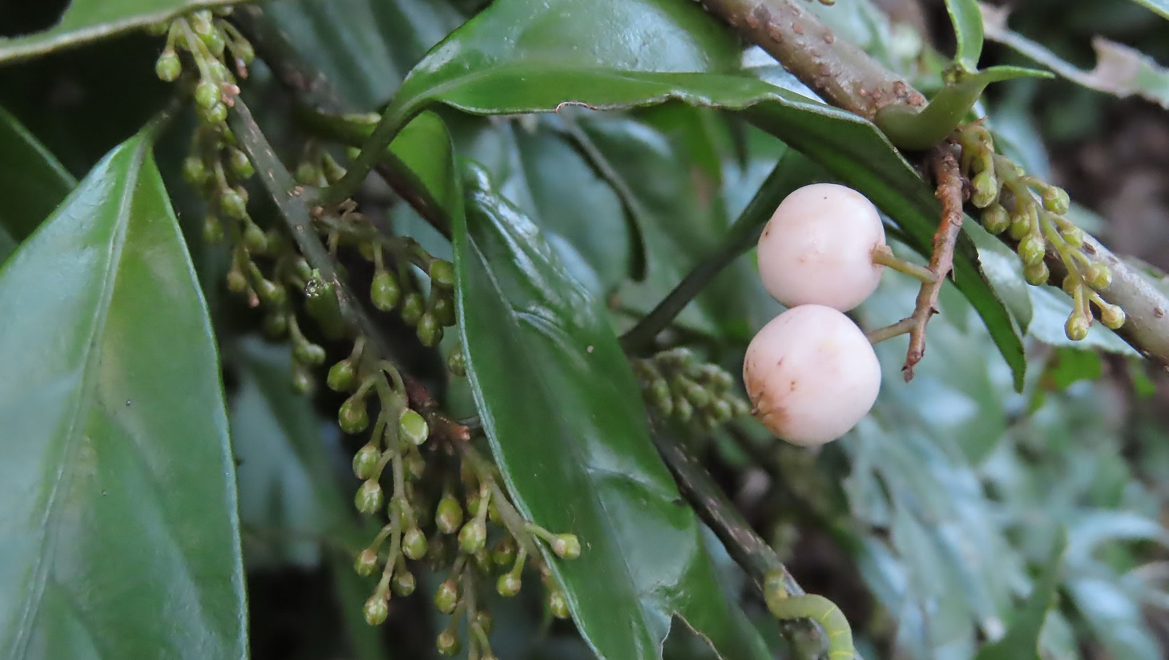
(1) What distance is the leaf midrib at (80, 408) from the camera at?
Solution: Approximately 7.1 cm.
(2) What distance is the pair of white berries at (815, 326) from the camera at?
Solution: Approximately 7.6 cm.
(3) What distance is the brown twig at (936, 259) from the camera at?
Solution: Approximately 7.3 cm.
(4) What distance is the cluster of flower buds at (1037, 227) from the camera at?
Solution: Approximately 7.5 cm.
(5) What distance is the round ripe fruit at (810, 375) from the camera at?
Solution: Approximately 7.5 cm.
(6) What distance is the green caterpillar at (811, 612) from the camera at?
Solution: Approximately 8.3 cm.
